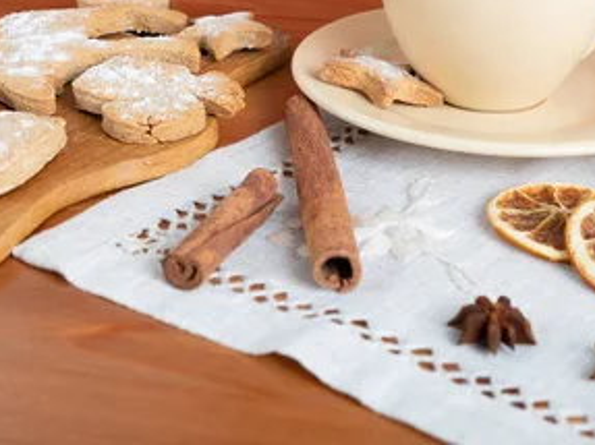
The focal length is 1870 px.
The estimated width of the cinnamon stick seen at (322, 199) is 16 mm.
